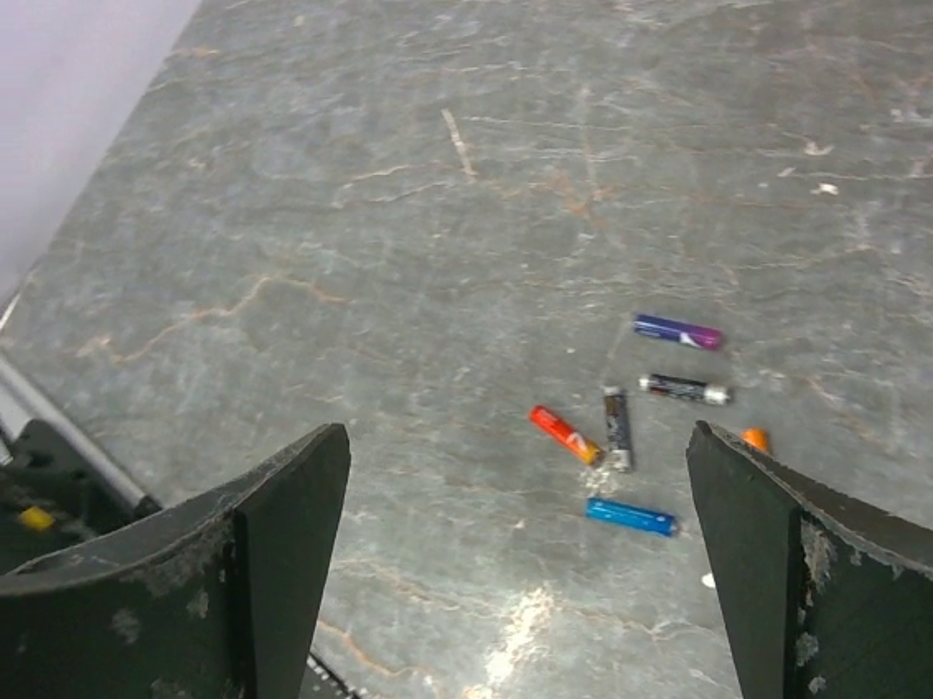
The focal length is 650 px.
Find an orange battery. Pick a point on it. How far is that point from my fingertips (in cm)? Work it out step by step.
Where the fingertips would meet: pixel (514, 439), depth ≈ 14.9 cm
Orange battery: pixel (544, 417), depth ≈ 33.9 cm
Forward = object depth − fingertip depth = 33.9 − 14.9 = 19.0 cm
Right of the fingertips ≈ 1.3 cm
Down from the fingertips ≈ 1.2 cm
Distance = √(forward² + right² + down²) = √(19.0² + 1.3² + 1.2²) = 19.1 cm
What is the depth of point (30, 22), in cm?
56.6
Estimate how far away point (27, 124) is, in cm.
59.3
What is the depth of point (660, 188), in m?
0.363
